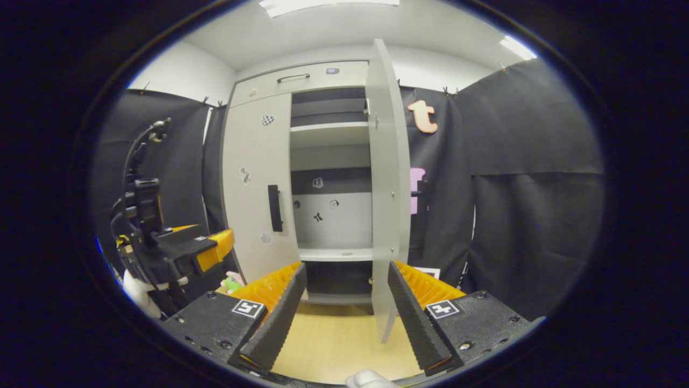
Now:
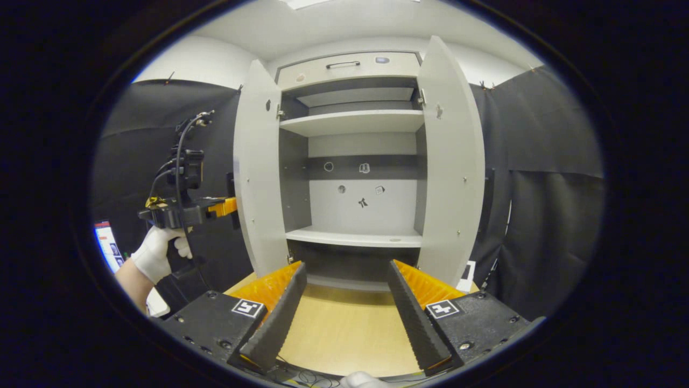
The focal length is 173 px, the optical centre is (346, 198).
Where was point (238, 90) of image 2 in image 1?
[202, 103]
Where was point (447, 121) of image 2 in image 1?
[381, 131]
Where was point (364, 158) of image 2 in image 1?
[318, 172]
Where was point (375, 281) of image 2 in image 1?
[336, 294]
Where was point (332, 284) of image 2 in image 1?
hidden
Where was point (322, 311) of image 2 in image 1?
hidden
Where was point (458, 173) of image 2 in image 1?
[390, 186]
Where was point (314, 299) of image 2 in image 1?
hidden
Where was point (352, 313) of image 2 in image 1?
[317, 326]
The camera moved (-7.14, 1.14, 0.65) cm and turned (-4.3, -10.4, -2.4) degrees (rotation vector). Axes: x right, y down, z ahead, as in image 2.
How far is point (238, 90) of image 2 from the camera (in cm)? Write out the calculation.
Match in image 1: (202, 103)
Lens distortion: too large to triangulate
Depth ≈ 81.5 cm
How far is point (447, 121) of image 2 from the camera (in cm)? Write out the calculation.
Match in image 1: (381, 131)
Lens distortion: too large to triangulate
Depth ≈ 26.3 cm
